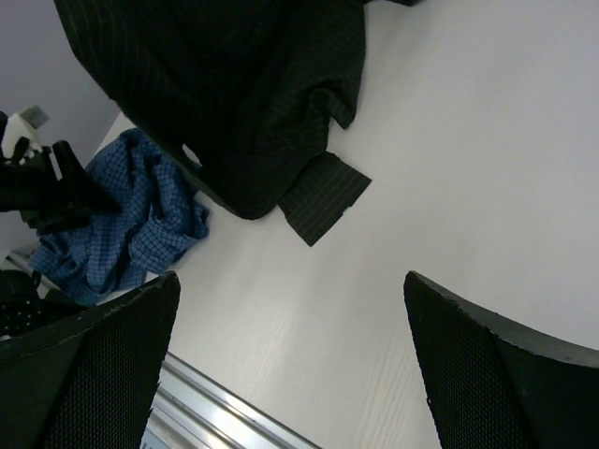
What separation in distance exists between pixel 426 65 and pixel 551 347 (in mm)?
523

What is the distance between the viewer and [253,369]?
44.0 cm

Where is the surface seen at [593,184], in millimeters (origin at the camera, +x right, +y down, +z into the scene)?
(301, -44, 370)

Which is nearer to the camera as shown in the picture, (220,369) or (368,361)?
(368,361)

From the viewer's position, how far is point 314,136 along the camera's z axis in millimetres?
533

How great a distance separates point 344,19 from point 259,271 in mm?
425

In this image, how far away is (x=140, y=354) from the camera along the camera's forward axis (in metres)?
0.113

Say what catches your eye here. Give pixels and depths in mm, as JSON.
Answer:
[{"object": "table", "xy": [402, 168], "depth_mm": 466}]

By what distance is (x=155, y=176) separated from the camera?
1.819ft

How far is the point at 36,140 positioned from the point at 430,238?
1.649ft

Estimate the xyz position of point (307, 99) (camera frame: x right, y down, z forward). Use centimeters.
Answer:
(1.2, -18.5, 52.8)

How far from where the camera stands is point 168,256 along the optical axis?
20.68 inches

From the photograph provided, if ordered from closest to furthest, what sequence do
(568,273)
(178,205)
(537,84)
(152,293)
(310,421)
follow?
1. (152,293)
2. (568,273)
3. (310,421)
4. (537,84)
5. (178,205)

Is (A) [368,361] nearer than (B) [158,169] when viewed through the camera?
Yes

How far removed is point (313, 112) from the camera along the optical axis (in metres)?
0.524

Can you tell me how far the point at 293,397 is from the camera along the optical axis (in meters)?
0.408

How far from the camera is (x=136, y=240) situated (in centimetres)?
51.7

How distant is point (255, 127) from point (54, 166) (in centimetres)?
29.1
